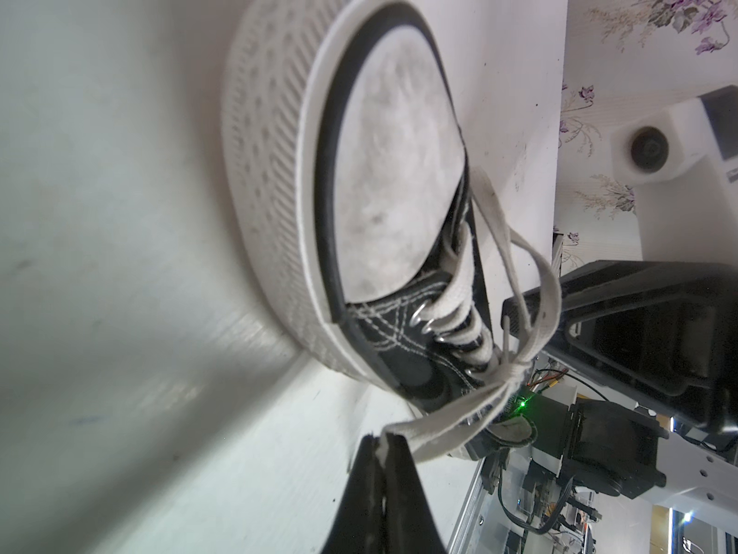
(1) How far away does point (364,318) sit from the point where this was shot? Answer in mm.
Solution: 77 millimetres
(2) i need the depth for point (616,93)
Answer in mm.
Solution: 398 millimetres
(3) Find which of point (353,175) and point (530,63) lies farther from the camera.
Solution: Point (530,63)
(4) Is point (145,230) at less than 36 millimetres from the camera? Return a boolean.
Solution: False
